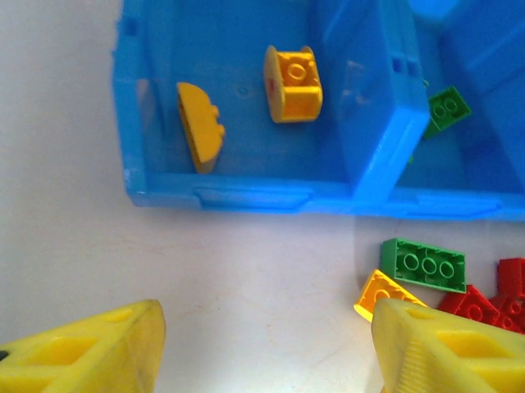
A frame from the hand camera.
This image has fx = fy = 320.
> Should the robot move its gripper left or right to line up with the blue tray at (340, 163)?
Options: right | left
right
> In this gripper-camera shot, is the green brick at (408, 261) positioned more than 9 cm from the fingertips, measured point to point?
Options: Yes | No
Yes
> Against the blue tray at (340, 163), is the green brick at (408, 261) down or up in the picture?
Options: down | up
down
